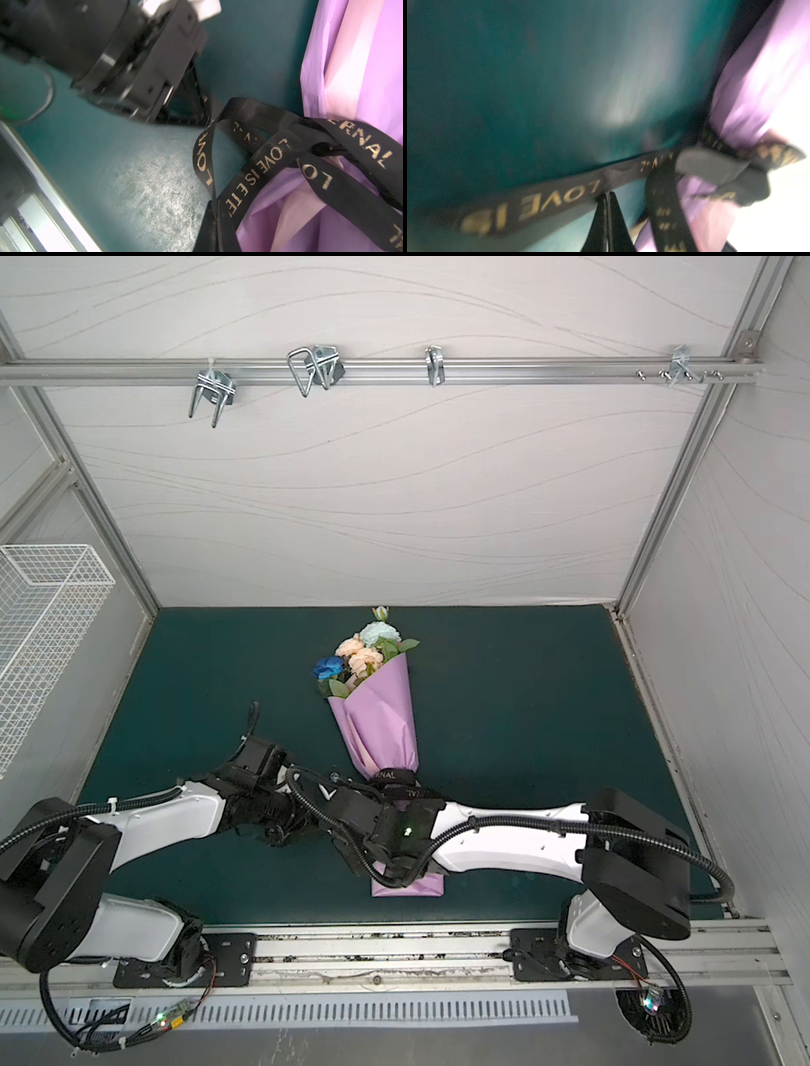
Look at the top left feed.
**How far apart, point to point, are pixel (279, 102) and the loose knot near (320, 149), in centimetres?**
It comes to 7 centimetres.

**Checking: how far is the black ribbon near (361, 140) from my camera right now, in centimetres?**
I'd estimate 10 centimetres.

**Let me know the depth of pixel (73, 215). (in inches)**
7 inches, roughly.

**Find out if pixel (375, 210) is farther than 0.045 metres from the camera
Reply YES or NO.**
YES

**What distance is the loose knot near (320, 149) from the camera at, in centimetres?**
Its depth is about 12 centimetres.

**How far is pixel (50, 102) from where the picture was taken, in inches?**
Somewhere near 8 inches.

